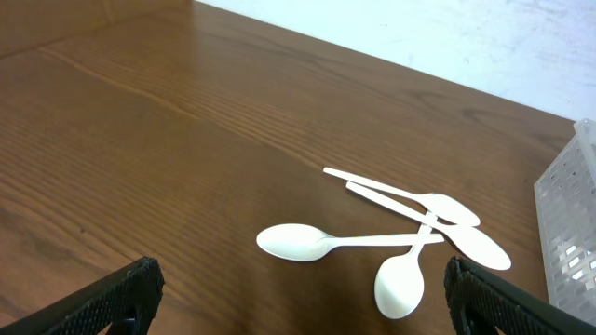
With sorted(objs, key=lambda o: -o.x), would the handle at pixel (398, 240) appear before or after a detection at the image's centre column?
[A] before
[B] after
[A] before
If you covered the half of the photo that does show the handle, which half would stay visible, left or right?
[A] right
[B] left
[B] left
